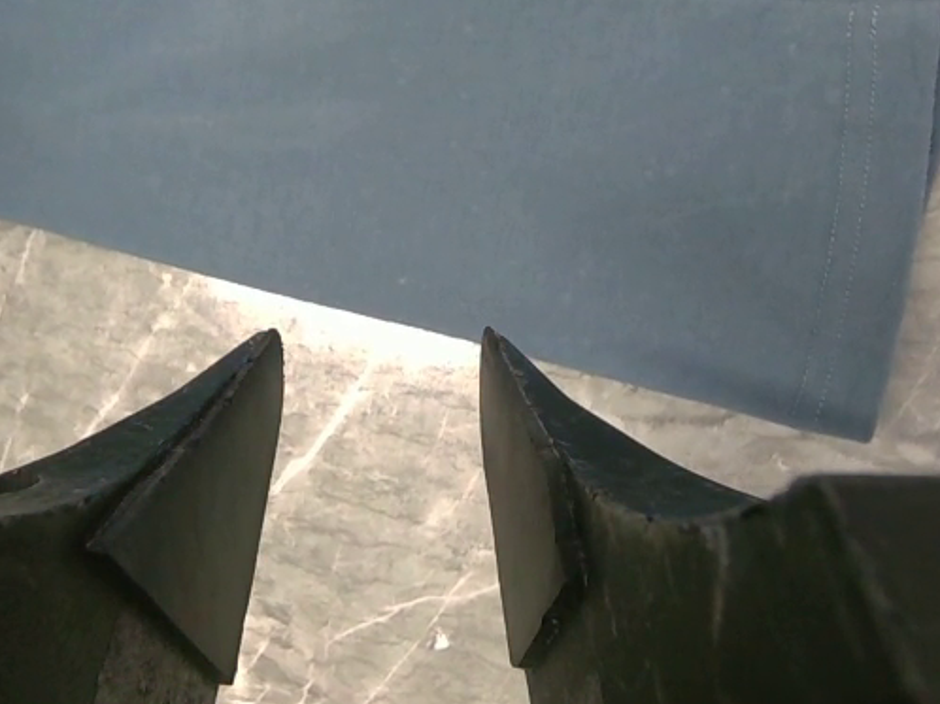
1. Project the fingertip-to-cloth @ (597, 85) vector onto the approach axis: how long is it (cm)?
~11.1 centimetres
2. To center the gripper on the cloth @ (597, 85), go left or right?
Right
